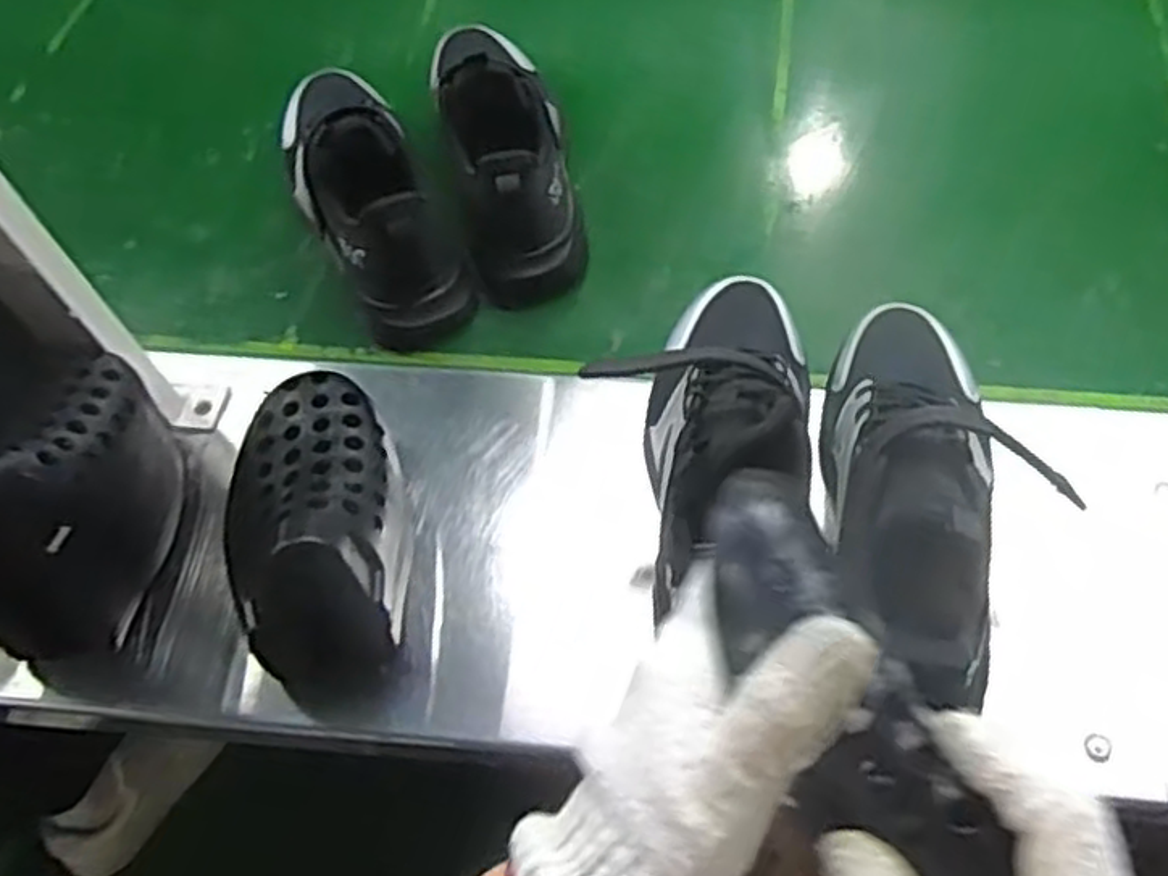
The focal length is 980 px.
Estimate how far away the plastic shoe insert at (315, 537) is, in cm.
54.4
